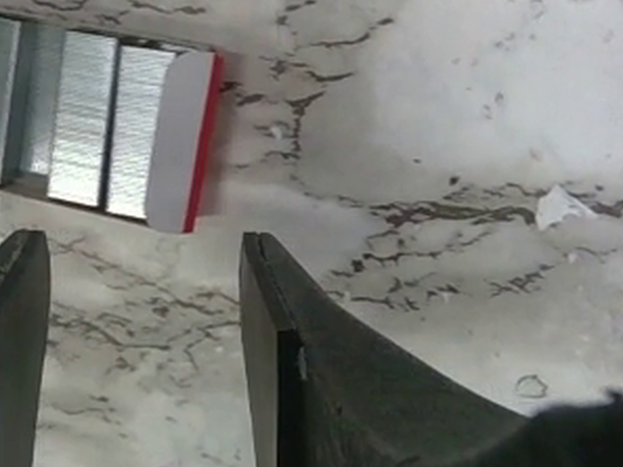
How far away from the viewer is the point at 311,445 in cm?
7.0

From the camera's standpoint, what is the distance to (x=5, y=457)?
105 mm

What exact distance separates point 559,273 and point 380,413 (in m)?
0.117

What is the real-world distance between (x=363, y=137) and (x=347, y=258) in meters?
0.026

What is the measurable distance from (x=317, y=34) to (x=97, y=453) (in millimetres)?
110

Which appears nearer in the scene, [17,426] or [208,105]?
[17,426]

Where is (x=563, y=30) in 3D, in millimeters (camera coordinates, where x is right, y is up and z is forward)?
(47, 38, 175)

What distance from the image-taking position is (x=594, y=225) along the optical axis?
0.605 feet

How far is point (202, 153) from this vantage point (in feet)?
0.611

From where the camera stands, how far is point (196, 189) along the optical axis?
18.7 centimetres

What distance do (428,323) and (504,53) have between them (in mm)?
57

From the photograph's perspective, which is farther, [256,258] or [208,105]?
[208,105]

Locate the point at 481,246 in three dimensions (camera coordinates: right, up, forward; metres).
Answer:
(0.033, -0.002, 0.189)

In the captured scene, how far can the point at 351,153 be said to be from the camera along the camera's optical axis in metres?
0.187

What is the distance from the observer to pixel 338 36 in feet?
0.595

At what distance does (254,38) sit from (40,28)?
4.6 centimetres

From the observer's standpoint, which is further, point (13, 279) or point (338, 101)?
point (338, 101)

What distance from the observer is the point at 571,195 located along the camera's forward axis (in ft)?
0.603

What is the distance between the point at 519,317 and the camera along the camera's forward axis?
192 millimetres

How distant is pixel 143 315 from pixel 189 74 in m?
0.057

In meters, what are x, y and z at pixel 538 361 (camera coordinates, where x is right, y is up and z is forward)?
(0.044, -0.025, 0.193)
